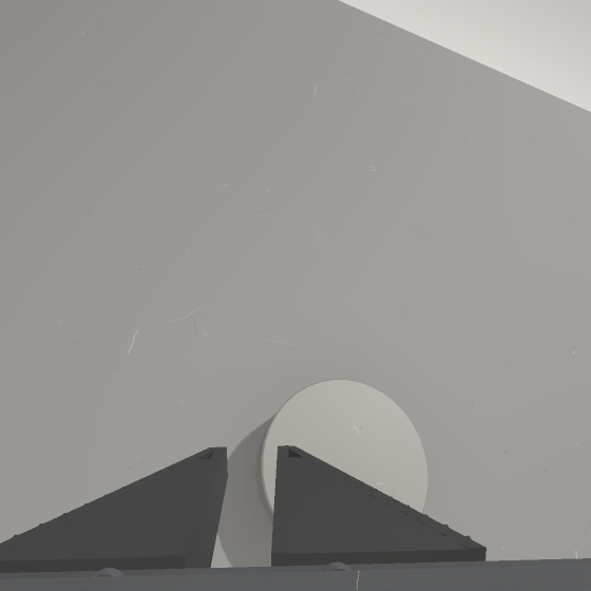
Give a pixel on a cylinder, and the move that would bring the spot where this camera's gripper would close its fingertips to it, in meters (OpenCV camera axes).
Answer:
[348,440], offset (0.030, 0.003, 0.024)

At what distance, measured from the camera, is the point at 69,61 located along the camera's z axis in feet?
0.74

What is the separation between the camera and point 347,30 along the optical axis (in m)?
0.29

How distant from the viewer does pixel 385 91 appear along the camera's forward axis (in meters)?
0.26

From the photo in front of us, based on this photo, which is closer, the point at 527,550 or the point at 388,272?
the point at 527,550

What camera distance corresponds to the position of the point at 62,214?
0.18m

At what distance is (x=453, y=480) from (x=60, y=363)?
155mm

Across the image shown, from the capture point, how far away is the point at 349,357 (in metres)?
0.17

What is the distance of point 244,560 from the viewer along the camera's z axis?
0.13 m

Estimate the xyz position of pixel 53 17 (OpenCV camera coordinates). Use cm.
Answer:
(-14.3, -16.4, 23.9)

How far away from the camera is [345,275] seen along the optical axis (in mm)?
191

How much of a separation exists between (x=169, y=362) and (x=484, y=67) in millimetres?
301

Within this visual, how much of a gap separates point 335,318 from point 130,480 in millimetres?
100

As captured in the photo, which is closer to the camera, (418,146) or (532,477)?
(532,477)

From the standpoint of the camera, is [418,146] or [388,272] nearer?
[388,272]

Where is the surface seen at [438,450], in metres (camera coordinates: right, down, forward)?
(0.057, 0.061, 0.161)

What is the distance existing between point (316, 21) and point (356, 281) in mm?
208

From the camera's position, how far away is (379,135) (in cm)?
24.1
